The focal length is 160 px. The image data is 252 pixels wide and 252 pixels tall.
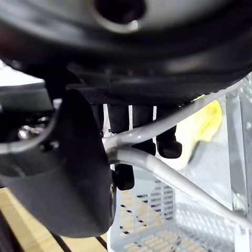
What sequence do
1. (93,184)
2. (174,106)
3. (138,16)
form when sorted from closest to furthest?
1. (138,16)
2. (93,184)
3. (174,106)

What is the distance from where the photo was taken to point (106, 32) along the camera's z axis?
0.042 meters

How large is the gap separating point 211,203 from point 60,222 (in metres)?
0.124

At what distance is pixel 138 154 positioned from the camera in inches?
3.55

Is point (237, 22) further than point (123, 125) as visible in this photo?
No

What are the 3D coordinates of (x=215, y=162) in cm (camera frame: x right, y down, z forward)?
(17.5, 7.2, 29.3)

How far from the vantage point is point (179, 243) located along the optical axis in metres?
0.299

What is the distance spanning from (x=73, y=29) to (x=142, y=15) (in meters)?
0.017

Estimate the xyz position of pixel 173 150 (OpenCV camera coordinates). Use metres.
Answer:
(0.037, 0.019, 0.118)

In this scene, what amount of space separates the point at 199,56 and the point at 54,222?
79mm

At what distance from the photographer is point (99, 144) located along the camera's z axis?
6.4cm

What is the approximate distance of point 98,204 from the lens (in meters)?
0.067

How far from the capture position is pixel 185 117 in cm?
9.3

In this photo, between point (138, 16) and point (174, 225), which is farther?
point (174, 225)

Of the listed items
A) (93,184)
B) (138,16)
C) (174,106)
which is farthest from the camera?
(174,106)

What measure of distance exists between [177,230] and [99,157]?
361 millimetres

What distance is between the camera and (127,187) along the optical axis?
10.9cm

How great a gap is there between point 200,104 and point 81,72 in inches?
2.85

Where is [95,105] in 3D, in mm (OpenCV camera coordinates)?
(-16, -11, 87)

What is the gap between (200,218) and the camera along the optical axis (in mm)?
331

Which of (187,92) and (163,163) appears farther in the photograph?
(163,163)

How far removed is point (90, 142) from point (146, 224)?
32.1cm

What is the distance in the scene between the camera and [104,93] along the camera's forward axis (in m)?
0.066
